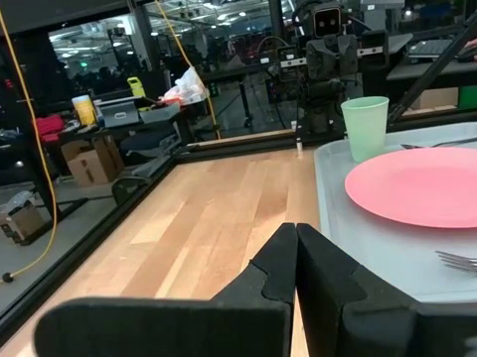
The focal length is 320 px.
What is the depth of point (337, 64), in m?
0.527
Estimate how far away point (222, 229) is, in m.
0.477
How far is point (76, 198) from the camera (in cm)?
322.2
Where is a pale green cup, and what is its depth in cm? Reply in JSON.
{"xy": [365, 110], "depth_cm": 54.2}
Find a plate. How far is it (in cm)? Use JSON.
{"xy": [439, 187], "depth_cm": 45.8}
